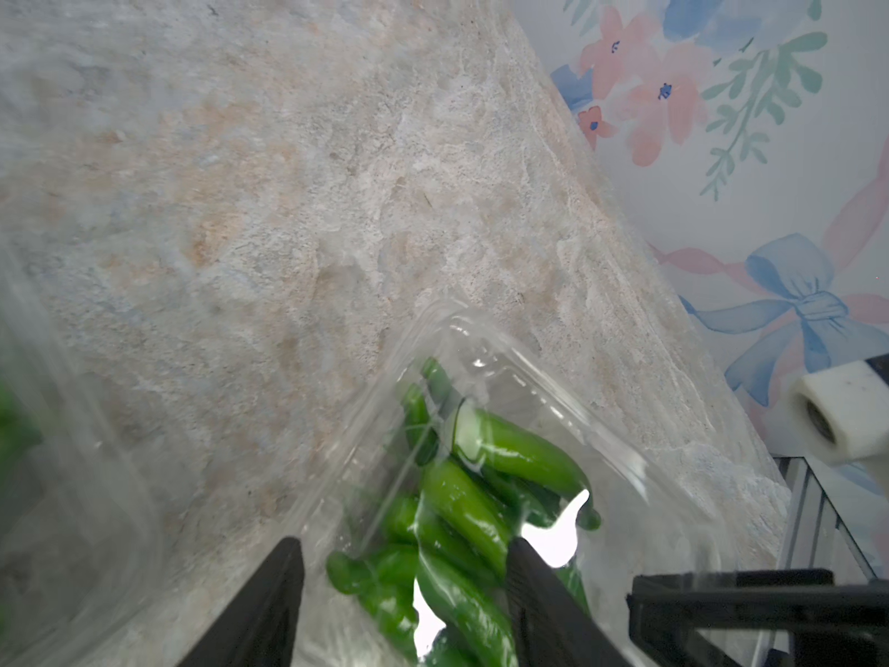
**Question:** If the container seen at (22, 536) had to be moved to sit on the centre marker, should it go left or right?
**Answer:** Right.

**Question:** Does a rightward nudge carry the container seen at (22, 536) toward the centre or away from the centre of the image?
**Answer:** Toward the centre.

